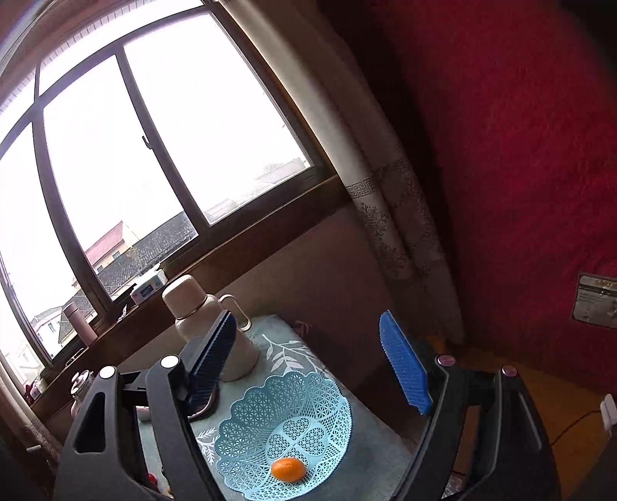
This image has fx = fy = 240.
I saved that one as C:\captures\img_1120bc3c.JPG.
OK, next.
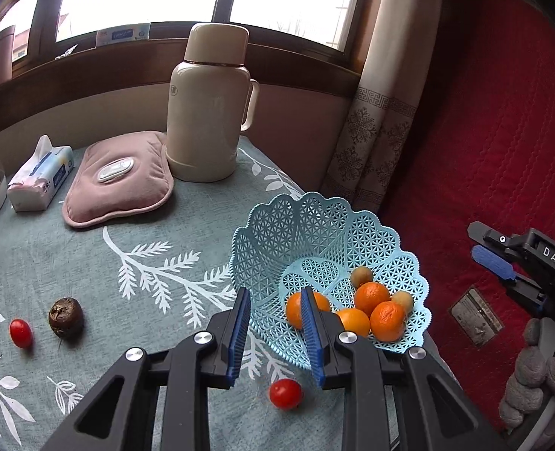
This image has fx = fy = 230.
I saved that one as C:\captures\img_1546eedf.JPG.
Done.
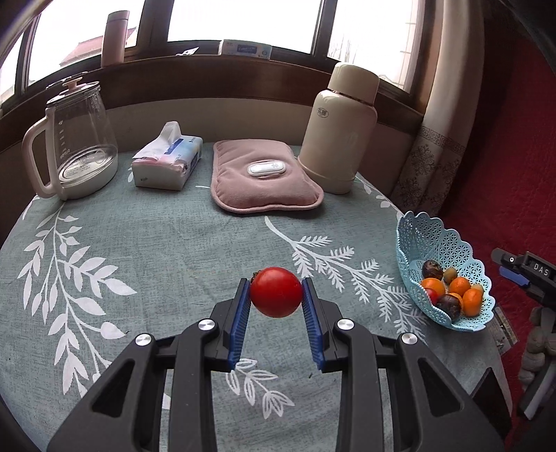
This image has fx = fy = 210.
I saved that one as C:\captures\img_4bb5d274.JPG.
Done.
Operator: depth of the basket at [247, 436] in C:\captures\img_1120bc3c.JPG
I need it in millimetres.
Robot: 285 mm from the camera.
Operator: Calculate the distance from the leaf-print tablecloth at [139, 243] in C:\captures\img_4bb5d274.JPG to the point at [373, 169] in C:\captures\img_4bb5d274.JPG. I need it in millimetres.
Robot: About 855 mm, straight-line.
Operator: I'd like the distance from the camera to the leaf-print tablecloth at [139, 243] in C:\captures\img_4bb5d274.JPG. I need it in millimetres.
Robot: Looks like 218 mm.
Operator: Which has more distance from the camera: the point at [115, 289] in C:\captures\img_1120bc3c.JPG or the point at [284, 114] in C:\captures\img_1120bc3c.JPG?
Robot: the point at [284, 114] in C:\captures\img_1120bc3c.JPG
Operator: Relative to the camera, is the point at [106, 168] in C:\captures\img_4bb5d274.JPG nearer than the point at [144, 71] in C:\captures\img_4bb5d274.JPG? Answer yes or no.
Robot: yes
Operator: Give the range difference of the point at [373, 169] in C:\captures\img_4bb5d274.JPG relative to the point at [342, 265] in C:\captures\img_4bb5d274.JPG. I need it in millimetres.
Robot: The point at [373, 169] in C:\captures\img_4bb5d274.JPG sits 543 mm further back.
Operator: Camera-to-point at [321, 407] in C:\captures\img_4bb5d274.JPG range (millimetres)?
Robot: About 131 mm.
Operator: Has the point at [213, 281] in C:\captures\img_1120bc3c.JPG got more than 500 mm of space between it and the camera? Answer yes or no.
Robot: yes
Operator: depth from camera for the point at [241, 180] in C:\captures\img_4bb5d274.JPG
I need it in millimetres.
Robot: Depth: 307 mm.
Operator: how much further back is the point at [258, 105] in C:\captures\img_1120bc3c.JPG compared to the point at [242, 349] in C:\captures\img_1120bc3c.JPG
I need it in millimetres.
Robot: Around 356 mm, I think.
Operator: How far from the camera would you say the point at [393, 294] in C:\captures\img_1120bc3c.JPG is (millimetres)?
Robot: The camera is 953 mm from the point at [393, 294] in C:\captures\img_1120bc3c.JPG.
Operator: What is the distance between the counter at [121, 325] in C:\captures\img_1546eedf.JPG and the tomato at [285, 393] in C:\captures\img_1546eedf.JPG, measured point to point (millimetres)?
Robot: I'd say 155 mm.
